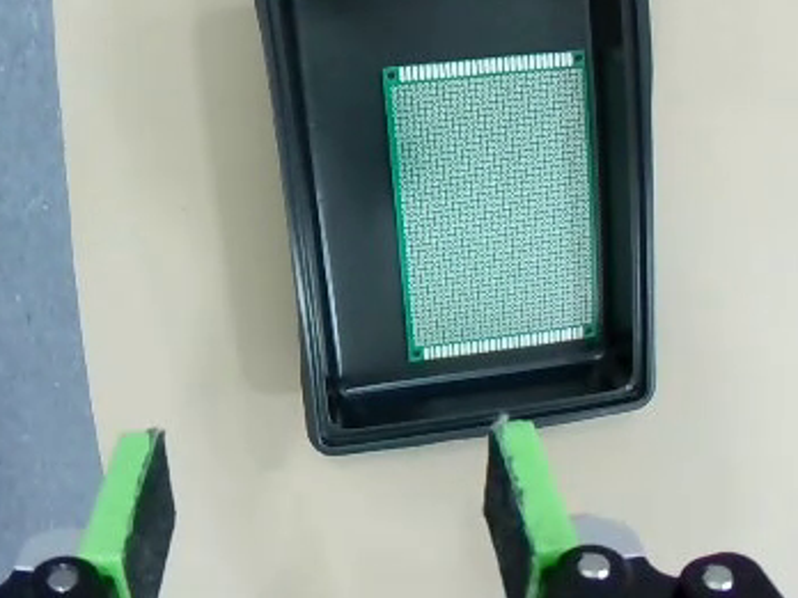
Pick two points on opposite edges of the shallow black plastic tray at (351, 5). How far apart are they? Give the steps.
Physical span ≈ 13.3 cm
Edge pixels: (288, 201), (650, 156)
Span in the image = sqrt((650 - 288)^2 + (201 - 156)^2) = 365 px
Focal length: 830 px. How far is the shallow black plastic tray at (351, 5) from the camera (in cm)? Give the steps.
Depth = focal length * physical span / span in the image = 830 * 13.3 / 365 = 30.2 cm
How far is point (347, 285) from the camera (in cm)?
32.4
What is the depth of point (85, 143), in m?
0.31
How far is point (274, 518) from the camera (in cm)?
35.4
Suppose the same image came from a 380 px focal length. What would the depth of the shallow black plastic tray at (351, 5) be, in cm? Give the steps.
Depth = focal length * physical span / span in the image = 380 * 13.3 / 365 = 13.8 cm
